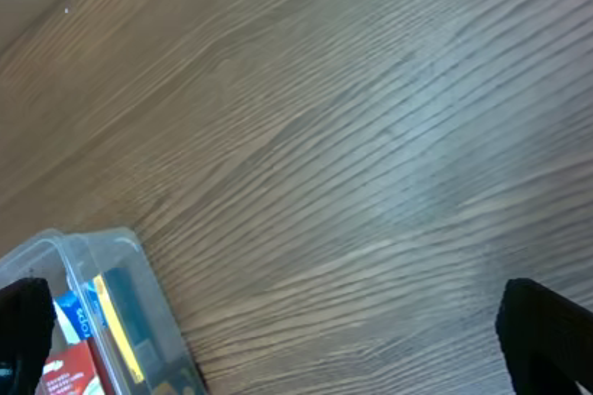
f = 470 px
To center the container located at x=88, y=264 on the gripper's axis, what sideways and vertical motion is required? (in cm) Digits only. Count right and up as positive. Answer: [-16.2, -20.7]
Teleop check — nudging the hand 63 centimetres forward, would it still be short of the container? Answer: No
